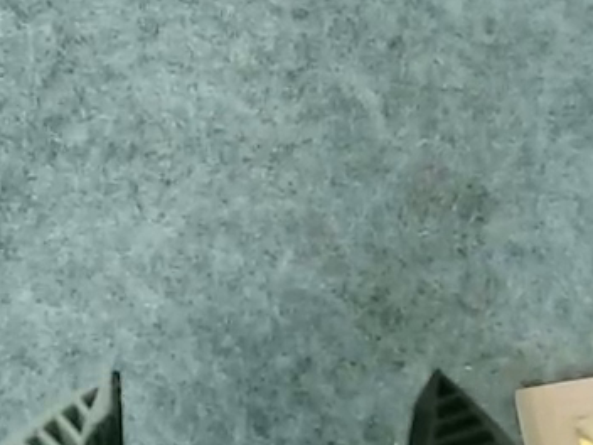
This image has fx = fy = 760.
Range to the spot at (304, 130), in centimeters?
21.2 centimeters
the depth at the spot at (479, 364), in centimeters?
20.1 centimeters
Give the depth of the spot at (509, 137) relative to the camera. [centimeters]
22.3 centimeters
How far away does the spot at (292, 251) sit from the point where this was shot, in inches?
7.9 inches
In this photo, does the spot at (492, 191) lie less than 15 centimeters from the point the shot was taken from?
no
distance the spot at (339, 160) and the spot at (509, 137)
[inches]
1.9 inches
